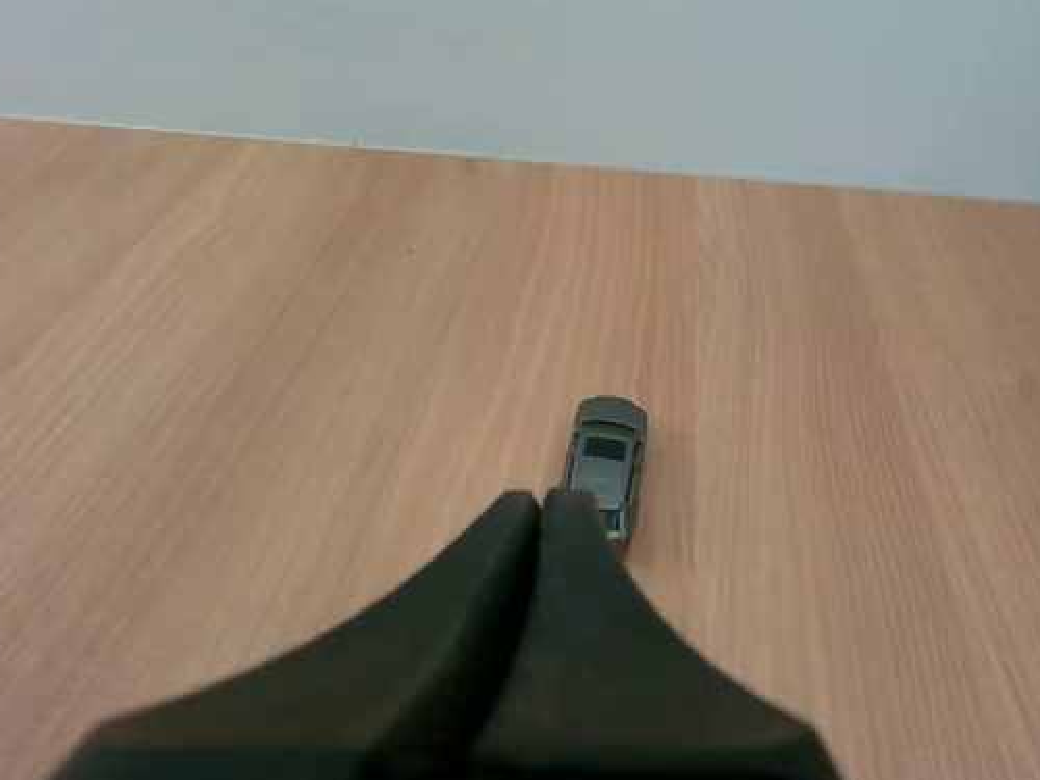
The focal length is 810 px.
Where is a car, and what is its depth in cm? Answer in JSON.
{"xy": [606, 446], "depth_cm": 26.6}
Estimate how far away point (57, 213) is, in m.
0.396
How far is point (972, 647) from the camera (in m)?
0.242
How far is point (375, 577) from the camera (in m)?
0.247
